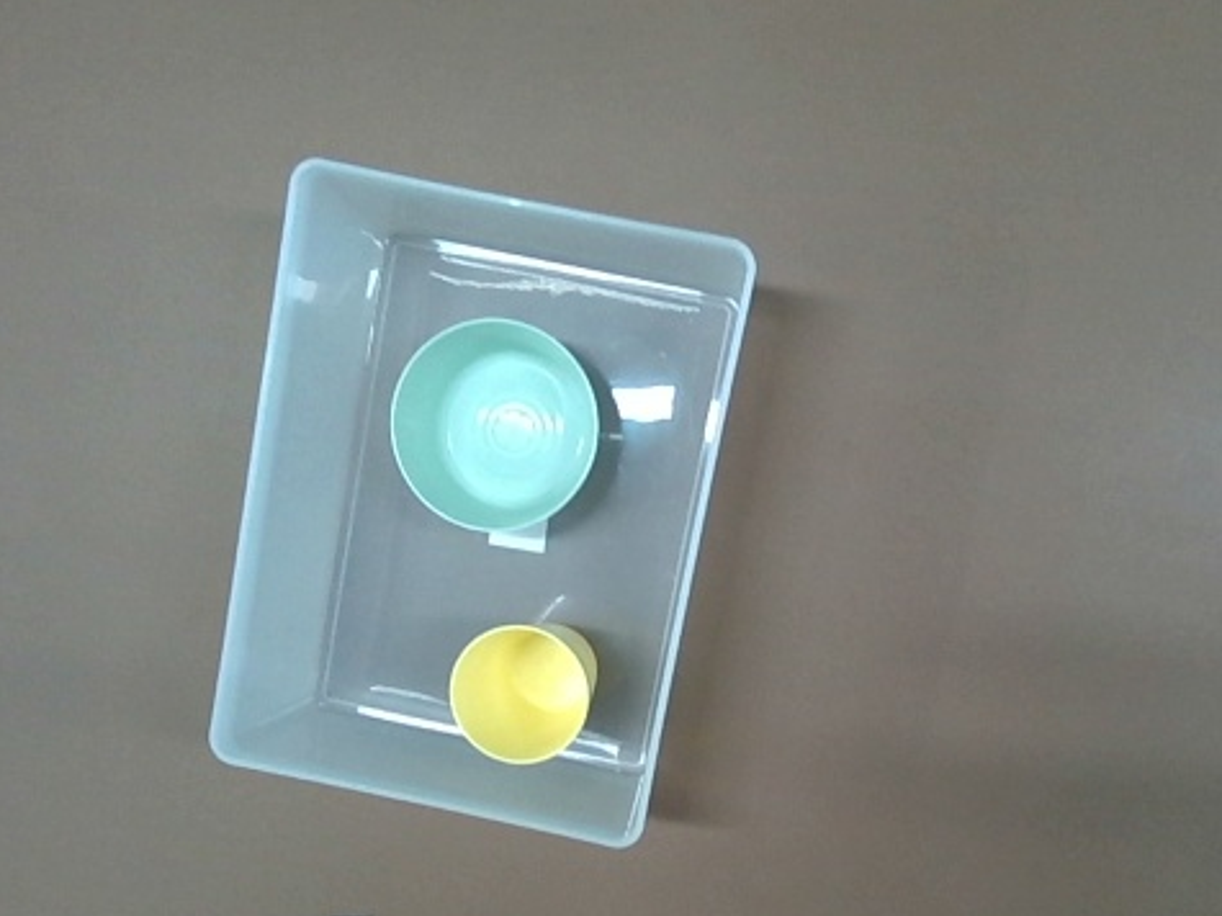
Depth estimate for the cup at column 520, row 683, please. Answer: 22.6 inches
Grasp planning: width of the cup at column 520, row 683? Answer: 3.1 inches
